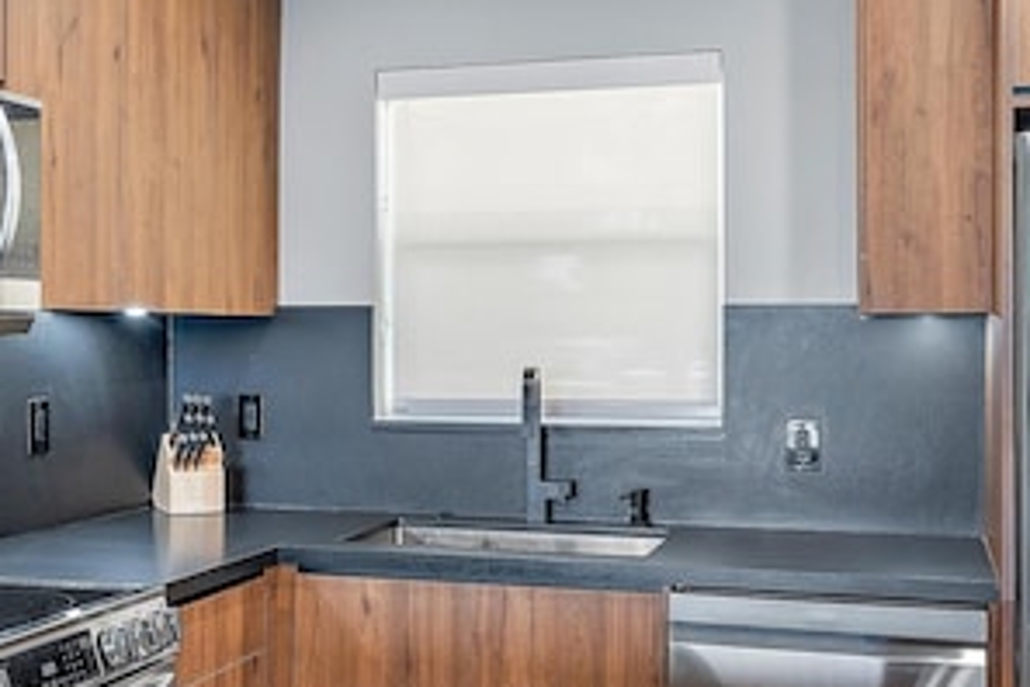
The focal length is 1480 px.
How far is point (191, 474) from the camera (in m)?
3.79
